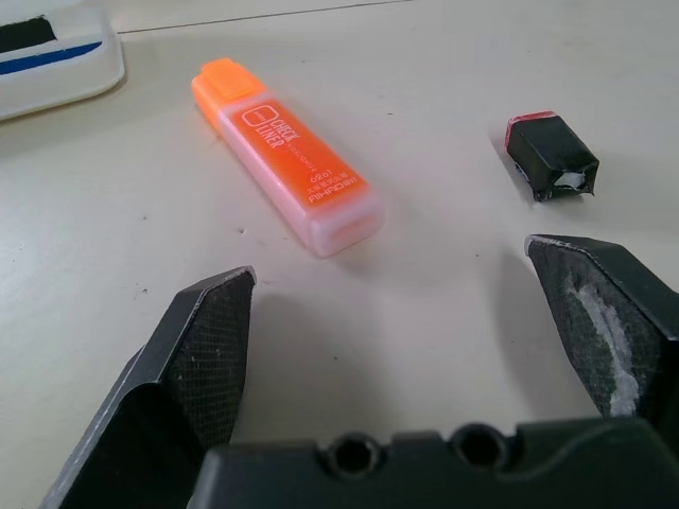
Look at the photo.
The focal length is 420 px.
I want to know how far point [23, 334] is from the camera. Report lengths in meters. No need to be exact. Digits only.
0.11
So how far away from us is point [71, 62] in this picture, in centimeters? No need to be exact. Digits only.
17
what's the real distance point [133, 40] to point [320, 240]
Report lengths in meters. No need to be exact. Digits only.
0.18
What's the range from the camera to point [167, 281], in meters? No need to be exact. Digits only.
0.12
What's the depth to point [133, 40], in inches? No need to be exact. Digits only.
9
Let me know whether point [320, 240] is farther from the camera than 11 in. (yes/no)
No.
